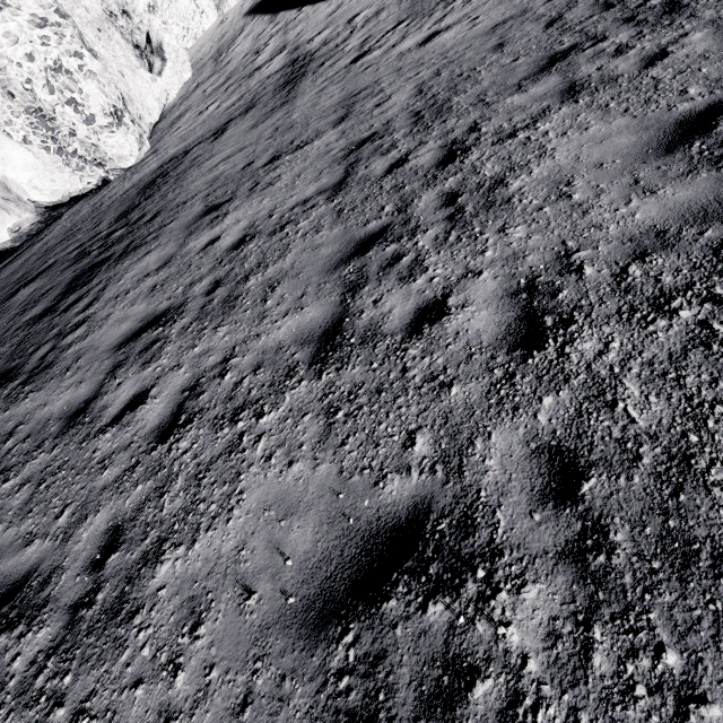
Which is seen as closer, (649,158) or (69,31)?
(649,158)

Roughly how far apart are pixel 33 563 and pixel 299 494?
10.3 ft

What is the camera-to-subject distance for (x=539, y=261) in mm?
3754

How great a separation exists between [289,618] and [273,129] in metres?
13.3

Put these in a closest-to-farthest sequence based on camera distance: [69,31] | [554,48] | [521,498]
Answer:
[521,498]
[554,48]
[69,31]

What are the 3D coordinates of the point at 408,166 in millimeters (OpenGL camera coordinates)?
(826, 3434, -6371)

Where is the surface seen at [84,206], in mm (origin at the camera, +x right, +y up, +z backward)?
(-13917, 7795, -18141)

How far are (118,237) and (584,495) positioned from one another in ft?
44.0

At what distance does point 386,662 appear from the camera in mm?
2168

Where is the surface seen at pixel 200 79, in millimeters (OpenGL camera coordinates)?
(-11035, 19322, -24781)

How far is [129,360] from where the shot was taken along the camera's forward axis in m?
5.79

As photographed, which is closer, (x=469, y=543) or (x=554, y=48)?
(x=469, y=543)

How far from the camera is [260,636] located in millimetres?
2518

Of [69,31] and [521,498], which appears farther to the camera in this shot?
[69,31]

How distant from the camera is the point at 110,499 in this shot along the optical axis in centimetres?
395

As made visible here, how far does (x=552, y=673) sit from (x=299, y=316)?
4044 mm

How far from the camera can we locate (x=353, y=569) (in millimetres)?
2561

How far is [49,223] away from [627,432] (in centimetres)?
2850

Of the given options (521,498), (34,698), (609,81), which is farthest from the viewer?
(609,81)

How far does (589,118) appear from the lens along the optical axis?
514cm

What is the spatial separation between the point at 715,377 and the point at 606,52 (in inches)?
274

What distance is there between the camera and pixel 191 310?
6.06 meters

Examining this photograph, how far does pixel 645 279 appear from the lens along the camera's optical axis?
314 centimetres
